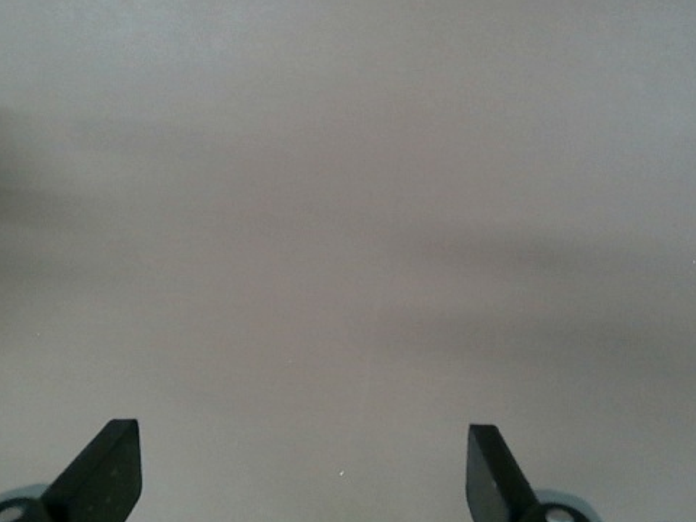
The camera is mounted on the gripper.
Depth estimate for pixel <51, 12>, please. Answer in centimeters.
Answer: Maybe 50.6 cm.
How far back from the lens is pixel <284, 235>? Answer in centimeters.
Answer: Somewhere near 56.0 cm.
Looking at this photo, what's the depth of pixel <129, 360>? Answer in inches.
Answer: That's 23.9 in.
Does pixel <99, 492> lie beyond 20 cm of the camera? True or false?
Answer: False.
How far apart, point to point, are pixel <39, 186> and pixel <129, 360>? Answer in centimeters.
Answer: 20.3 cm
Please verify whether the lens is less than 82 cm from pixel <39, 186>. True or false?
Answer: True.
